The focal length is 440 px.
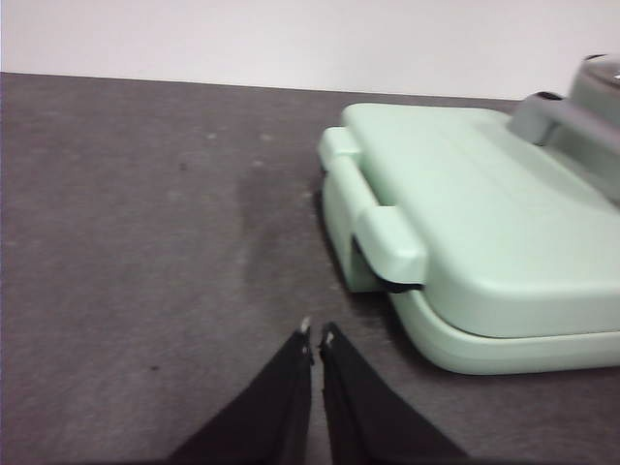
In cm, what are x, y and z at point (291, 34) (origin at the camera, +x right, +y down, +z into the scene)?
(-3.9, -29.5, 65.5)

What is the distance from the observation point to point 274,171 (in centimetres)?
45.9

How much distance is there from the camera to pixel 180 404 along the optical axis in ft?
0.760

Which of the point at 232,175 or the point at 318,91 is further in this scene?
the point at 318,91

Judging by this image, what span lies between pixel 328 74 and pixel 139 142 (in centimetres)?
34.4

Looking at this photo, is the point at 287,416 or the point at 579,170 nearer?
the point at 287,416

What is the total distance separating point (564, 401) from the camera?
0.847 feet

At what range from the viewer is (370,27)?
672 millimetres

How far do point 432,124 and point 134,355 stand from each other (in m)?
0.281

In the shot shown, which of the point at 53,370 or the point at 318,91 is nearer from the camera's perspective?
the point at 53,370

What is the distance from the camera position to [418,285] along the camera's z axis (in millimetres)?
236

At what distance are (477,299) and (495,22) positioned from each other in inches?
25.64

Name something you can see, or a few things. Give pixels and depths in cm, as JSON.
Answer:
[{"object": "griddle plate", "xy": [485, 222], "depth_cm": 24.6}]

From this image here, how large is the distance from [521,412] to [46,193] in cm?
39.4

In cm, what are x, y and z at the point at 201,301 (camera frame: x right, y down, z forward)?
(-7.7, 4.6, 29.4)

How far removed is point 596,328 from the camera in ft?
0.761

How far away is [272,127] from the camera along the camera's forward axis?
0.556 m

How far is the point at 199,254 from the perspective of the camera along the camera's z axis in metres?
0.335
